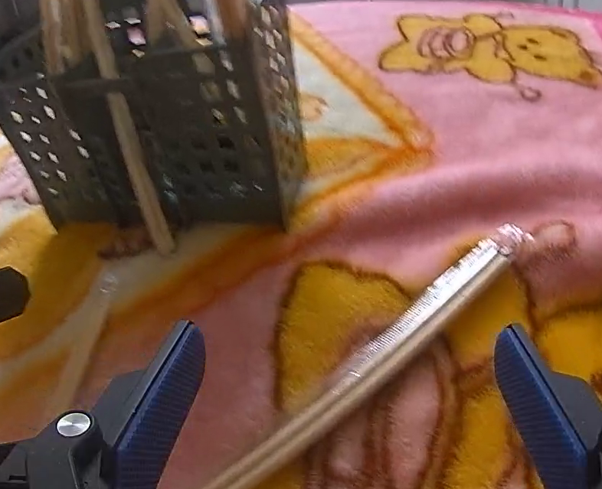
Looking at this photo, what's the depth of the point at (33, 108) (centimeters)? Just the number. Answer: 22.8
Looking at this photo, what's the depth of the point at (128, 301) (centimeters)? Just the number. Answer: 23.4
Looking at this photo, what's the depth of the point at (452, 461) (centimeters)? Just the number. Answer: 15.2
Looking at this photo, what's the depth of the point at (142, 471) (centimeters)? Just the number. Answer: 8.1
